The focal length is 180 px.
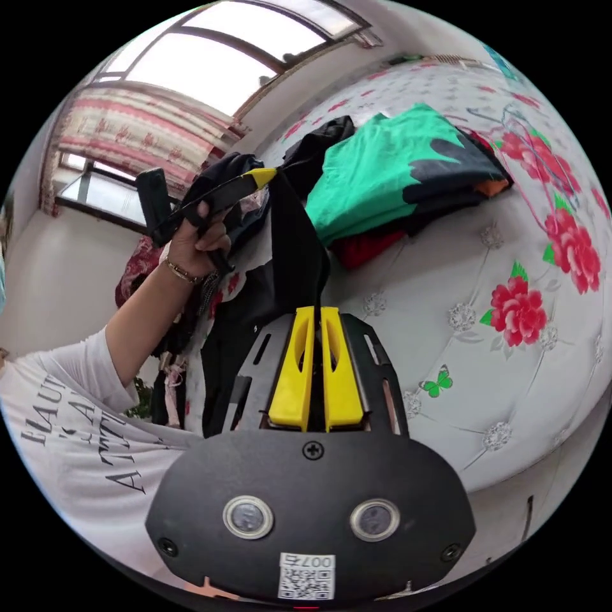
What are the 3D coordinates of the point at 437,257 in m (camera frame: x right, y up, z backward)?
(0.169, 0.071, -0.182)

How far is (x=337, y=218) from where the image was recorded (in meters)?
0.204

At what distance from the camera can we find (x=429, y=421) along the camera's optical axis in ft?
0.471

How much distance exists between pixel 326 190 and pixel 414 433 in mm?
347

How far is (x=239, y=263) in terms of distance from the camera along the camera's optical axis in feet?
1.949

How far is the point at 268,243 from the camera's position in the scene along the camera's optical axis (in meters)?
0.489

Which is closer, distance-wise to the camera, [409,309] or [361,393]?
[361,393]

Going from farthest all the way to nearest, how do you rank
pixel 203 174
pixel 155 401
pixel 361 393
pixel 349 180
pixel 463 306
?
pixel 155 401, pixel 203 174, pixel 349 180, pixel 463 306, pixel 361 393

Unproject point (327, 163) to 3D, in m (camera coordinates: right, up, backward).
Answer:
(0.044, 0.277, -0.263)

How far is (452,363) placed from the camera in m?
0.147

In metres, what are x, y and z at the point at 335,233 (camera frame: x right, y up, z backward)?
(0.044, 0.111, -0.233)

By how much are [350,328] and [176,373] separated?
93.4 cm

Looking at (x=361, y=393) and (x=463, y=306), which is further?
(x=463, y=306)

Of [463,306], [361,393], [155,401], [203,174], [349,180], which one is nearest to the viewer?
[361,393]

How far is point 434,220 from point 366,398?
0.259 m

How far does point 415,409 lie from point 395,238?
217 millimetres

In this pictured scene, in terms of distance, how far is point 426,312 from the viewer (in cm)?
18.1

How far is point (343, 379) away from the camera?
2.85 inches

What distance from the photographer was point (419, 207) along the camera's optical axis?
0.168 m

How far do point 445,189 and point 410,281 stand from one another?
12.2 cm

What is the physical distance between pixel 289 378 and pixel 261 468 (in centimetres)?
3.8

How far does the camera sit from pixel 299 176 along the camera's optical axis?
36.9cm

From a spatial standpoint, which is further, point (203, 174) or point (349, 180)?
point (203, 174)
